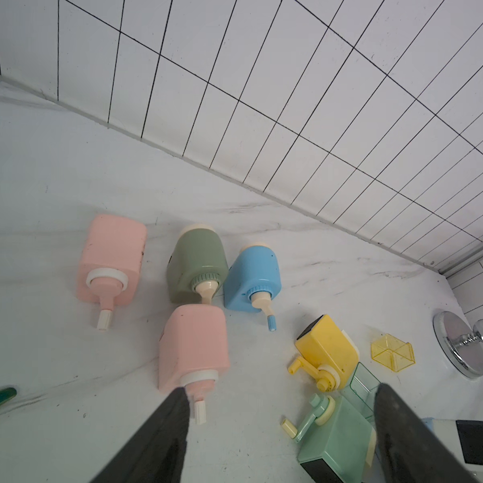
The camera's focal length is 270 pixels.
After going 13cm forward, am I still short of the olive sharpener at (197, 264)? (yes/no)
yes
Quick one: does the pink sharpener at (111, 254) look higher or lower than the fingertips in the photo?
higher
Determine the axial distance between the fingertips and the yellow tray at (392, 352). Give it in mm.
about 274mm
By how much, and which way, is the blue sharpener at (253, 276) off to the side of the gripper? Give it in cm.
2.1cm left
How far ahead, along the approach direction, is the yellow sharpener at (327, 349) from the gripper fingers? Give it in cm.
about 21.5cm
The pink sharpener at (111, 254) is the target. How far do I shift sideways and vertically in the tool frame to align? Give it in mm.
154mm left and 40mm down
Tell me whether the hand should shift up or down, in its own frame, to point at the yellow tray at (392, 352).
down
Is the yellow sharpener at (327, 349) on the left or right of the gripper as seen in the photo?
right
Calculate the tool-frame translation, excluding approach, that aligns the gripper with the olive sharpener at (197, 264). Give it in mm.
82mm left and 70mm down
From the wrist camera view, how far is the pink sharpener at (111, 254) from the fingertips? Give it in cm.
about 23.1cm
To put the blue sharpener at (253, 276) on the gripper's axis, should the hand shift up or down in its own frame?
down
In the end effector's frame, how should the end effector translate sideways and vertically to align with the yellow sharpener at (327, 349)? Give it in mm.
79mm right and 209mm down
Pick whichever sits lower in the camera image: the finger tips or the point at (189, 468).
the point at (189, 468)
